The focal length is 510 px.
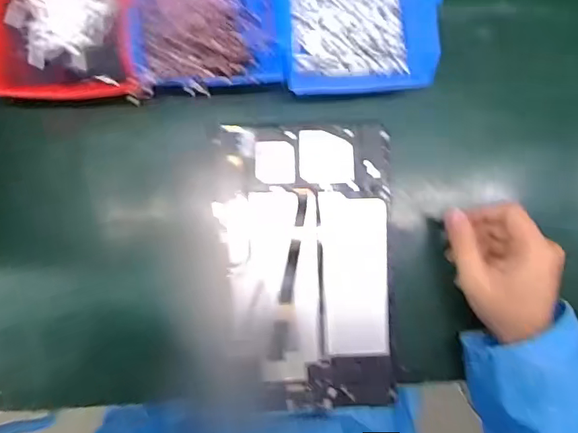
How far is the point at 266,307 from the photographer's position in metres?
0.433

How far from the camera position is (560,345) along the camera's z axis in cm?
41.1

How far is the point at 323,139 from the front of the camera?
17.56 inches

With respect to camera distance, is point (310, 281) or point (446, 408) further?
point (446, 408)

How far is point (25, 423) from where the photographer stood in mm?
435

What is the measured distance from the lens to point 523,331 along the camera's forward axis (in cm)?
41.4

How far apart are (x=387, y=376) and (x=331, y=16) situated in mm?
325

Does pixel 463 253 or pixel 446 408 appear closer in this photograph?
pixel 463 253

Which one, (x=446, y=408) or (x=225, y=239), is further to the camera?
(x=446, y=408)

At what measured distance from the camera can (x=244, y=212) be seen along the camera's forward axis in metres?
0.436

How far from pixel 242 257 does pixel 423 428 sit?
0.354 m

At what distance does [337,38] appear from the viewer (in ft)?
1.530

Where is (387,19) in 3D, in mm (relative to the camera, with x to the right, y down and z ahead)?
(90, -180, 465)

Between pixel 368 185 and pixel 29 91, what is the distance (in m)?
0.291

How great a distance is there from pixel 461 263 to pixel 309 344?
148 millimetres

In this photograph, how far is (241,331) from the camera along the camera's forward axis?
43.5 cm

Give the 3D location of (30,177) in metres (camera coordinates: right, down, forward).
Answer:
(-0.220, -0.033, 0.434)

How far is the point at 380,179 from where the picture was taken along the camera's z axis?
1.455 feet

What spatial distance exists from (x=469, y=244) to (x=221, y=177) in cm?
21.9

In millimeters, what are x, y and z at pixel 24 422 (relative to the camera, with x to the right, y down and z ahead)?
(-225, 175, 433)

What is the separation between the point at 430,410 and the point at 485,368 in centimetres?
23.6
